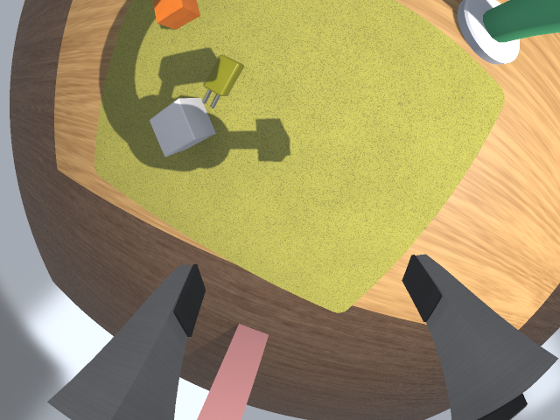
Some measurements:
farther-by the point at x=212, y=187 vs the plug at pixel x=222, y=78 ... 8.1 centimeters
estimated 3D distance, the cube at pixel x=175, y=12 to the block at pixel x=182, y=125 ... 13.9 centimeters
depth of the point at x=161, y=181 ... 30.4 centimeters
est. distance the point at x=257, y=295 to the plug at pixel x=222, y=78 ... 149.1 centimeters
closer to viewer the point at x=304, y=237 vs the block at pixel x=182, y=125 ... the block at pixel x=182, y=125
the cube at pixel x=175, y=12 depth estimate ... 16.4 centimeters
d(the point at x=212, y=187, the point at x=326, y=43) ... 22.4 centimeters
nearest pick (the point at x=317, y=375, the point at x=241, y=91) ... the point at x=241, y=91
